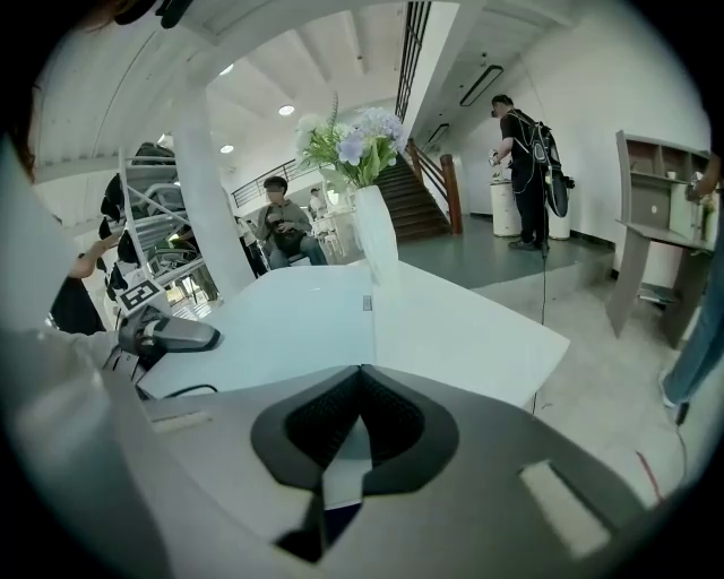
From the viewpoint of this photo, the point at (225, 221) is 1.092 m away.
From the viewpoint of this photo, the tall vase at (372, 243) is 0.353 m away.
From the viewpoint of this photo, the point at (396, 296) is 0.327 m away.
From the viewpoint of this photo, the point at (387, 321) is 0.266 m away.
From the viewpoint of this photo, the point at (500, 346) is 0.161 m away.
